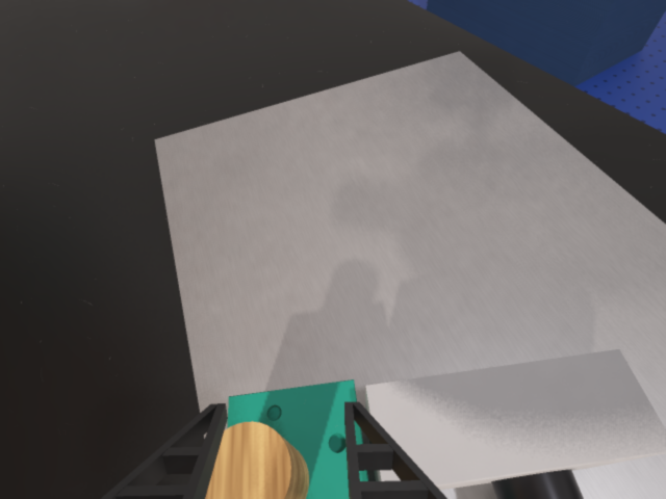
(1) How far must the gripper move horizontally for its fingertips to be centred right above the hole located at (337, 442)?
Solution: 0.008 metres
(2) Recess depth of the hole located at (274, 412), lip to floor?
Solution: 0.004 metres
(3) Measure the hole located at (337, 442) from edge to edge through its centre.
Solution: 0.008 metres
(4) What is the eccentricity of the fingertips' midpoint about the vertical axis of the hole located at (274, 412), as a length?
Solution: 0.028 metres
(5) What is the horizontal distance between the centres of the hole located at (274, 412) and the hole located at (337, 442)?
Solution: 0.032 metres
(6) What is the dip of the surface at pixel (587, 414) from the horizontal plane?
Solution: 0 degrees
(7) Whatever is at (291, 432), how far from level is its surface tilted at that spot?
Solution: 0 degrees
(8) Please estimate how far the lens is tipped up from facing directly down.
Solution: 35 degrees
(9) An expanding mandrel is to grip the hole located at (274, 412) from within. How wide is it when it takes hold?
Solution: 0.007 metres
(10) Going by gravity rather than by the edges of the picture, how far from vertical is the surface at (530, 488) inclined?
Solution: 64 degrees
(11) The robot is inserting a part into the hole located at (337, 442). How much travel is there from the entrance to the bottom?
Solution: 0.005 metres
